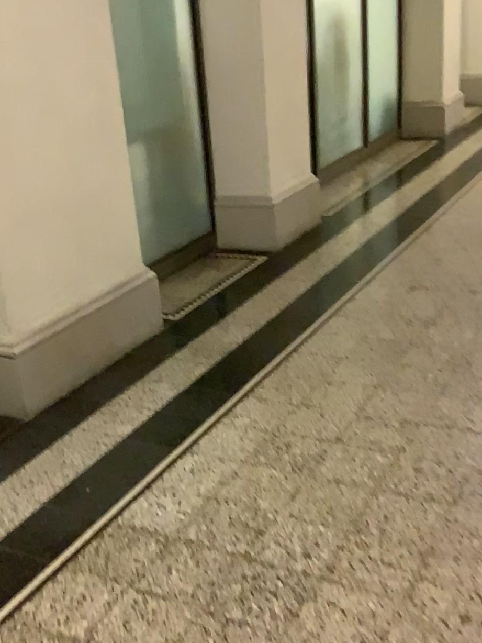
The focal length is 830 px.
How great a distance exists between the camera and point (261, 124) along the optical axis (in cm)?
445

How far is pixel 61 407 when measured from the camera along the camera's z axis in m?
2.86

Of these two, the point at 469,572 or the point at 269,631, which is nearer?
the point at 269,631

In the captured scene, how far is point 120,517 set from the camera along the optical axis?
2195 mm

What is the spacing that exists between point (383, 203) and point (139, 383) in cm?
253

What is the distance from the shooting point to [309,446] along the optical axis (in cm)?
248

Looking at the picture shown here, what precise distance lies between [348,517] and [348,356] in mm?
984

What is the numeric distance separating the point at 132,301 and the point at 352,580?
1.74 metres

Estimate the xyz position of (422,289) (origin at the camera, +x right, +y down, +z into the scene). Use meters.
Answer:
(0.78, -0.13, 3.62)

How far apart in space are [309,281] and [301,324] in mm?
521

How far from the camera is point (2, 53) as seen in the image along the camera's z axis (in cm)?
267

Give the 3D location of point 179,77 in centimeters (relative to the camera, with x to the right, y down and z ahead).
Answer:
(-31, -124, 431)

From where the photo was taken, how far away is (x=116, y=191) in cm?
328

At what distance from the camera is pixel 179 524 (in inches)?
84.6

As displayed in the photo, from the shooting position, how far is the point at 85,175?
3.09 metres

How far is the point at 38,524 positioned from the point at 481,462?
123 centimetres

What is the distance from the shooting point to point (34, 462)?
2.51 m

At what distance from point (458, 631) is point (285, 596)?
0.38 m

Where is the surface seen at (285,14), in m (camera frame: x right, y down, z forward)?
(0.23, -1.61, 4.48)
